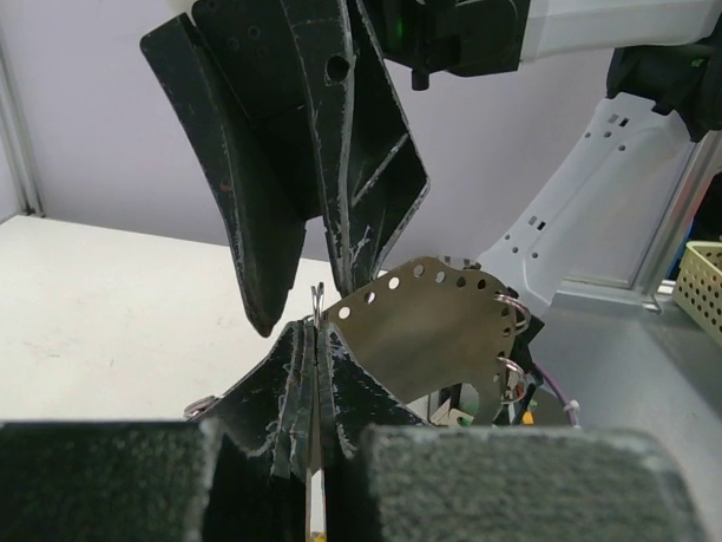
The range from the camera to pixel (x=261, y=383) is 9.5 centimetres.
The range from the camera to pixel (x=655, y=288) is 75.1 centimetres.
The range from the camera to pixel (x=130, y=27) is 69.9 centimetres.
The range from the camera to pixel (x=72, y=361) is 52.8 centimetres.
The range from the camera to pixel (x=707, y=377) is 62.0 centimetres.
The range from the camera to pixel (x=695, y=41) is 38.6 centimetres.
